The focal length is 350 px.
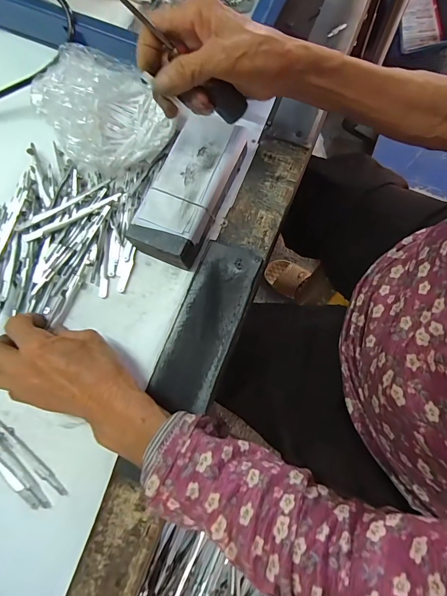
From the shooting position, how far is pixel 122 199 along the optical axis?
363 mm

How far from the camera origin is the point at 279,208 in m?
0.35

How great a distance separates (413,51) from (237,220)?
121.4cm

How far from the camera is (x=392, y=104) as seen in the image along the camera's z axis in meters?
0.27

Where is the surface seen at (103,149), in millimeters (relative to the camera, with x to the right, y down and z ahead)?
(-128, -165, 360)

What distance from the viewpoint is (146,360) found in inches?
13.03

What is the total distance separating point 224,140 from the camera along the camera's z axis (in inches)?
12.67

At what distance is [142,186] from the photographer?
14.50 inches

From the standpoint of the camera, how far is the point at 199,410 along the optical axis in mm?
313

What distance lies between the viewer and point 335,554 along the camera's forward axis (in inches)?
9.23

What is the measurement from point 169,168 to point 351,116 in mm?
178

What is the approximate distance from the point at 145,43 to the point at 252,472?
319mm

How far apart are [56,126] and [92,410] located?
267 millimetres

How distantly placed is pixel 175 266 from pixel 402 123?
0.25 meters

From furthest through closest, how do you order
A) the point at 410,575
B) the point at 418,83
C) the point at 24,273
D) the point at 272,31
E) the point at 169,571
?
the point at 169,571 > the point at 24,273 > the point at 418,83 > the point at 272,31 > the point at 410,575

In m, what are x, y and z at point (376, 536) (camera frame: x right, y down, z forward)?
(0.092, 0.137, 0.224)

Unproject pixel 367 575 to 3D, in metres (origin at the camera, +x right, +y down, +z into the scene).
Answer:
(0.079, 0.146, 0.209)

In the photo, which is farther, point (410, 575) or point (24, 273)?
point (24, 273)

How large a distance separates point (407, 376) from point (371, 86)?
231 millimetres

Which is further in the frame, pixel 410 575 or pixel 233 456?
pixel 233 456

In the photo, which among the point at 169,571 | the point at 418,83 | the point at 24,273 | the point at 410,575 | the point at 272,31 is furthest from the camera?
the point at 169,571

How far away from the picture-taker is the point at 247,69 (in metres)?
0.22

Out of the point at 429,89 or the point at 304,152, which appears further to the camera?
the point at 304,152
